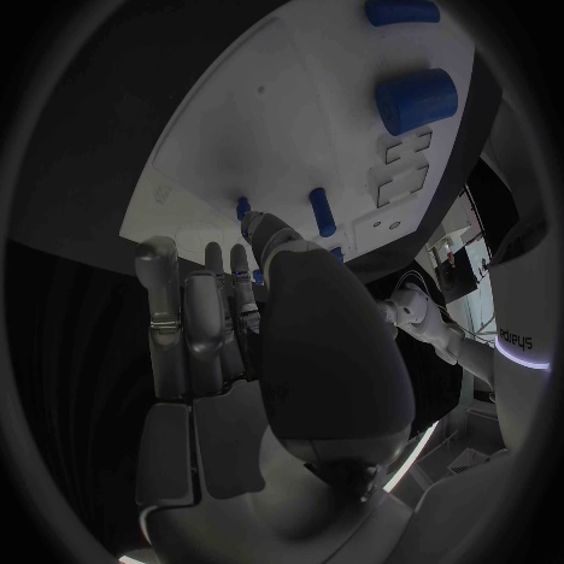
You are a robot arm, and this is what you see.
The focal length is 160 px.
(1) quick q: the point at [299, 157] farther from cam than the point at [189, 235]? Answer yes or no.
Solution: No.
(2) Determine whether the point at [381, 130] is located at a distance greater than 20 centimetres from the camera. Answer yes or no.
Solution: No.
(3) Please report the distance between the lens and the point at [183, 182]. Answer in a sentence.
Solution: The point at [183, 182] sits about 10.0 centimetres away.
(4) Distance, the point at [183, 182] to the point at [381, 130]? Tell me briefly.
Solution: roughly 17.0 centimetres
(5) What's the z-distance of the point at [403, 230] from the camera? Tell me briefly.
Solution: 28.2 centimetres, roughly.
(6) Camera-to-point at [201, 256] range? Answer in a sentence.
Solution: I'd estimate 21.5 centimetres.
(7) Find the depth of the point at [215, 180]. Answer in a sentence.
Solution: The point at [215, 180] sits about 10.9 centimetres away.
